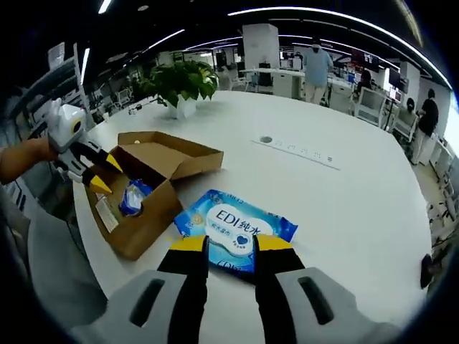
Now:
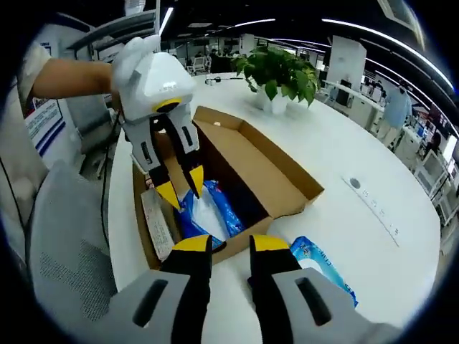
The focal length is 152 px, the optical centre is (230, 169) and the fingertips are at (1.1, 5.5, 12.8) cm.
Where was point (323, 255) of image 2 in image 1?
[233, 197]
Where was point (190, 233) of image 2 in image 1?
[128, 213]
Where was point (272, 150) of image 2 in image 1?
[177, 143]
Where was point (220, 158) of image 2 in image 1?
[140, 163]
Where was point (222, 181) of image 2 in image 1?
[146, 178]
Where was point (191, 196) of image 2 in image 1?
[127, 194]
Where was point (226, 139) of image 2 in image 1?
[144, 150]
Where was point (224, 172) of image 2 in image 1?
[143, 170]
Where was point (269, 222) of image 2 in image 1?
[169, 183]
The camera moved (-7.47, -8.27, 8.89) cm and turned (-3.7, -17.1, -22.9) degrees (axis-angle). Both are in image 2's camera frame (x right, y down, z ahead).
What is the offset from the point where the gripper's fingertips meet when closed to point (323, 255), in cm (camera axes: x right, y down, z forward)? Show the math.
In image 1: (233, 197)
Lens distortion: too large to triangulate
Estimated depth ≈ 17.0 cm
Right of the camera ≈ 14.0 cm
Down from the camera ≈ 13.1 cm
From the fingertips = (right, down, depth) - fingertips = (14.0, 13.1, 17.0) - (1.1, 5.5, 12.8) = (12.9, 7.6, 4.2) cm
Between the fingers? no
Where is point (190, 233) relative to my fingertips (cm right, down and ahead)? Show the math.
In image 1: (128, 213)
Lens distortion: too large to triangulate
Estimated depth ≈ 18.6 cm
Right of the camera ≈ -5.4 cm
Down from the camera ≈ 8.6 cm
From the fingertips = (right, down, depth) - fingertips = (-5.4, 8.6, 18.6) - (1.1, 5.5, 12.8) = (-6.5, 3.1, 5.8) cm
Between the fingers? no
